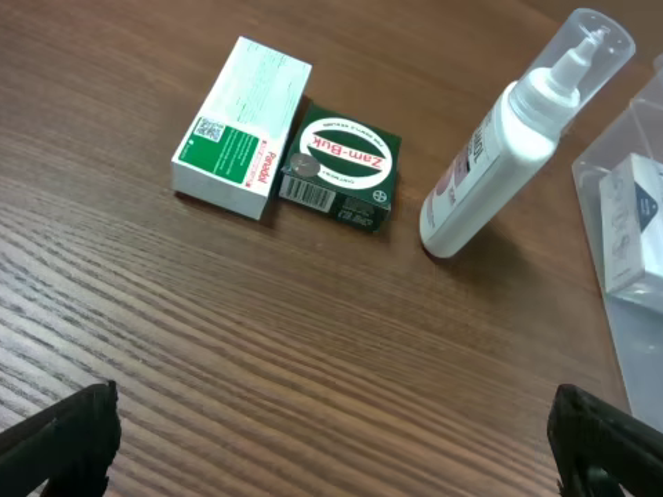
### If you cut the photo in half but wanted to keep the white spray bottle located at x=589, y=50, which half would you keep, left or right?
right

### If the image centre were the origin and the x-axis pointed right, would the white spray bottle located at x=589, y=50's x value be negative or positive?
positive

